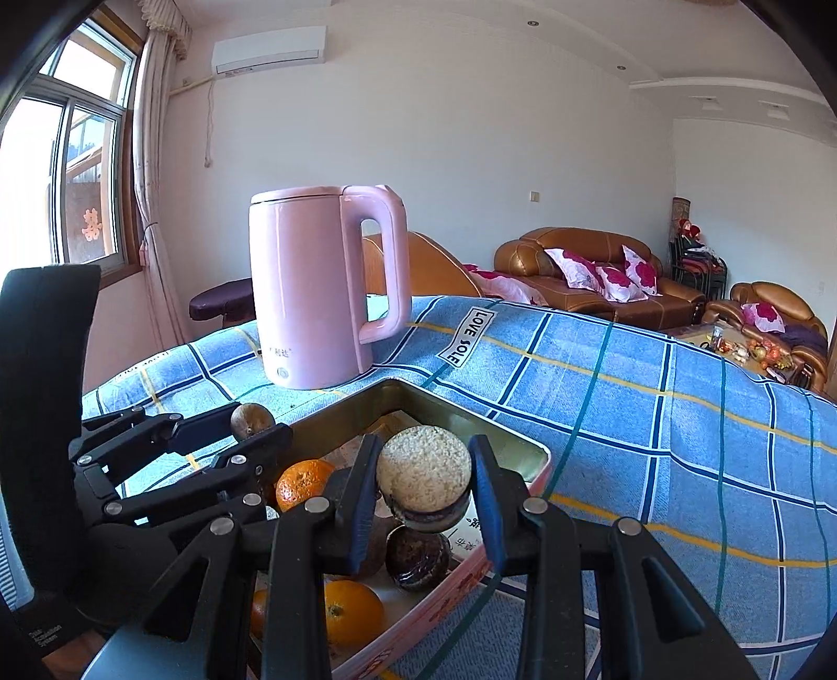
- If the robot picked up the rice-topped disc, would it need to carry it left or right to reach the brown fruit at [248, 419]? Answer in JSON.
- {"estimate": "left"}
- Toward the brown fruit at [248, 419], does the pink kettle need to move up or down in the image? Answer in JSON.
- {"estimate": "down"}
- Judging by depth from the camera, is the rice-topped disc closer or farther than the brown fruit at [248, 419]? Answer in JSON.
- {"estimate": "closer"}
